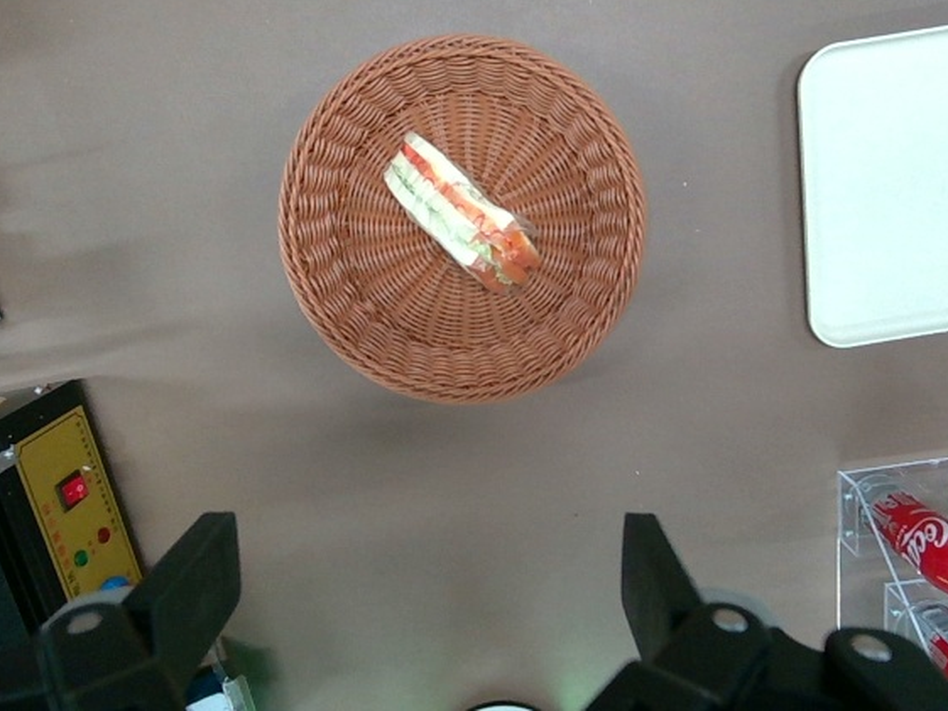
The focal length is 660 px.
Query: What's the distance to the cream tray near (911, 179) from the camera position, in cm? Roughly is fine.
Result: 57
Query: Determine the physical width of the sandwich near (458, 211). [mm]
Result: 46
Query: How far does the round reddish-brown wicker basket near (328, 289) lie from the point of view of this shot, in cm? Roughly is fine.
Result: 55
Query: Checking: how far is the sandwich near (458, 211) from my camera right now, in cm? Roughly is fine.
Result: 47
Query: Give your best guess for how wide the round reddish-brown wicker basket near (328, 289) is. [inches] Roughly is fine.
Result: 11
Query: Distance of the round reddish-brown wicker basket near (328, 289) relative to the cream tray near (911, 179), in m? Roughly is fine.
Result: 0.52
